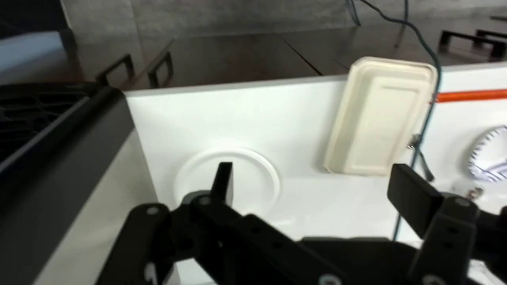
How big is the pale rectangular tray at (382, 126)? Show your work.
Actual size ≈ 21.6 cm
Opposite edges: (364, 175), (398, 60)
Apparent size = √((398 − 364)² + (175 − 60)²) = 120 px
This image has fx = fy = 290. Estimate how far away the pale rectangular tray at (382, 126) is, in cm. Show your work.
Depth = focal length × actual size / apparent size = 290 × 21.6 / 120 = 52.2 cm
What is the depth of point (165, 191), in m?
0.630
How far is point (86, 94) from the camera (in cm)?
48.3
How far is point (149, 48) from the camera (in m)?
1.058
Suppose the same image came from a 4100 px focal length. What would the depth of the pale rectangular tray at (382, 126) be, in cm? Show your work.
Depth = focal length × actual size / apparent size = 4100 × 21.6 / 120 = 738.0 cm
